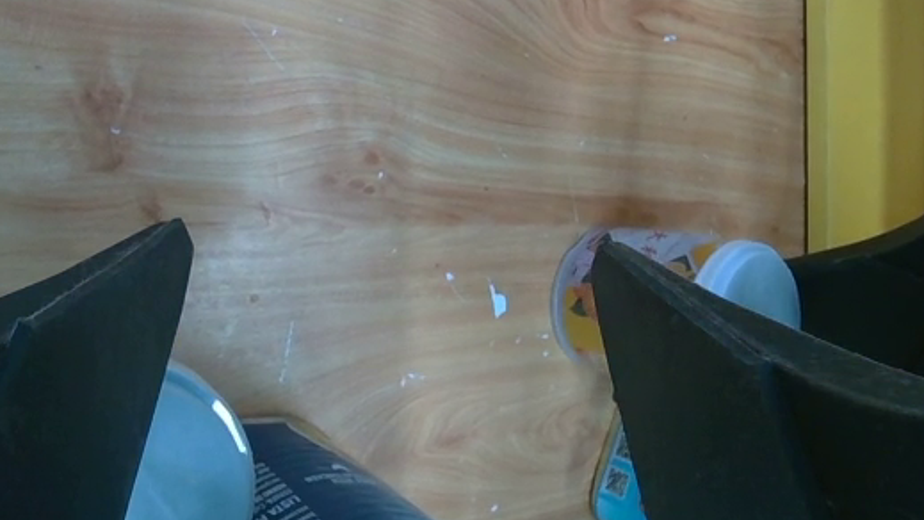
Input: After a 3 cm push forward along its pointing axis, is the end effector still shy of the white plastic lid at pixel 746,271?
(A) Yes (B) No
Output: A
Input: Is the white plastic lid at pixel 746,271 left or right of the gripper, and by how much?
(A) 12.9 cm to the left (B) 12.9 cm to the right
Output: B
